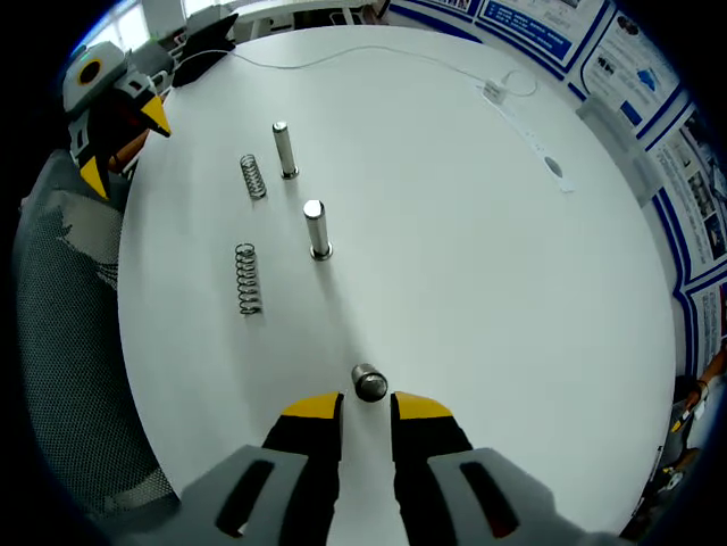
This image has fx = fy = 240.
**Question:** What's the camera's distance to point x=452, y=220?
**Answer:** ~20.1 cm

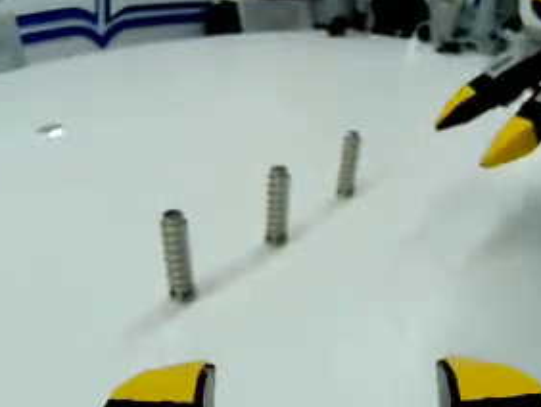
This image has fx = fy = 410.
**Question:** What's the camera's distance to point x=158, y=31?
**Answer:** ~236.9 cm

